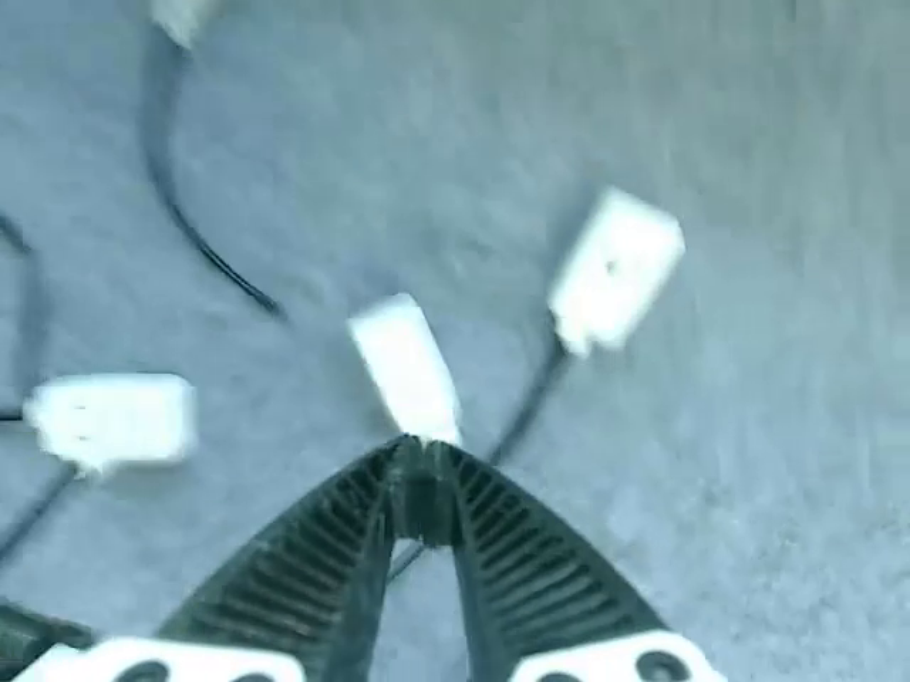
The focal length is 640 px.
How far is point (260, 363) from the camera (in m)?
0.256
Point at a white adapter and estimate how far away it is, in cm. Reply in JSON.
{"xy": [405, 363], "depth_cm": 22.5}
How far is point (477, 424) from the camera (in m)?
0.255
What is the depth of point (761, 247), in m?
0.245
